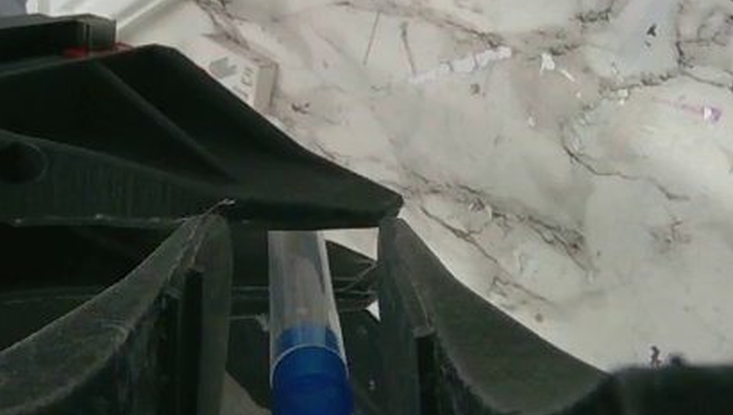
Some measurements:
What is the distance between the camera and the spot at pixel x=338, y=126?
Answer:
42.0 cm
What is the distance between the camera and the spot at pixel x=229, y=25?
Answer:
45.8 cm
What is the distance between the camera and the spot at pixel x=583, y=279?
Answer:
35.0 cm
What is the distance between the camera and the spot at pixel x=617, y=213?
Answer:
33.2 cm
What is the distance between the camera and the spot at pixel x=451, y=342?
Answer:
8.6 cm
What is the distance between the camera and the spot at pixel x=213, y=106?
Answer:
19.2 cm
